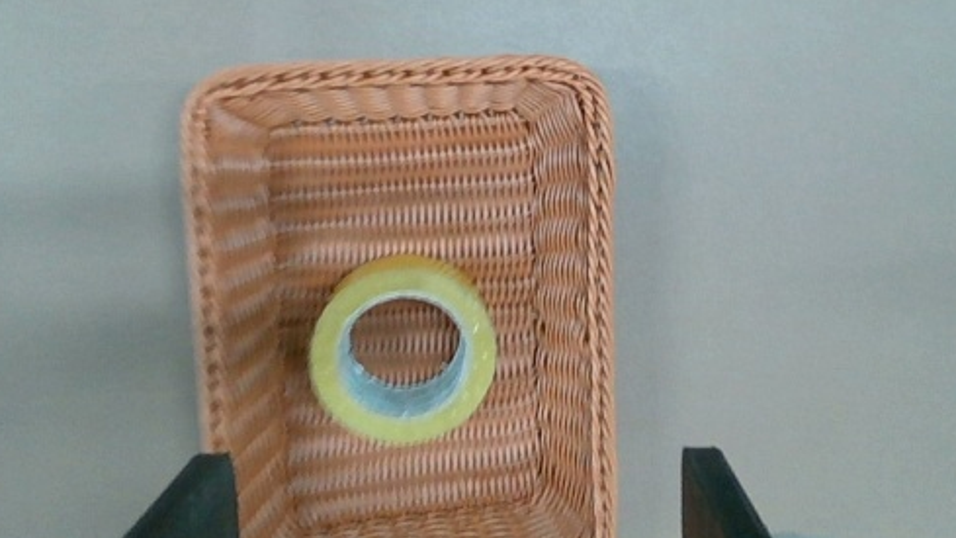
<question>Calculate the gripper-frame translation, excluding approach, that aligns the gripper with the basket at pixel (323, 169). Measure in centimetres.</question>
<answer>10.5 centimetres left; 3.4 centimetres up</answer>
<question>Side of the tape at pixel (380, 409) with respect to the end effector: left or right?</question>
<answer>Left</answer>
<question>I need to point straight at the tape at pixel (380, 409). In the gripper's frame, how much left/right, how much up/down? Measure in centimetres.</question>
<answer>6.6 centimetres left; 11.1 centimetres down</answer>
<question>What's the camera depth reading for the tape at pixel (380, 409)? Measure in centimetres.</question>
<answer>Around 46.4 centimetres</answer>
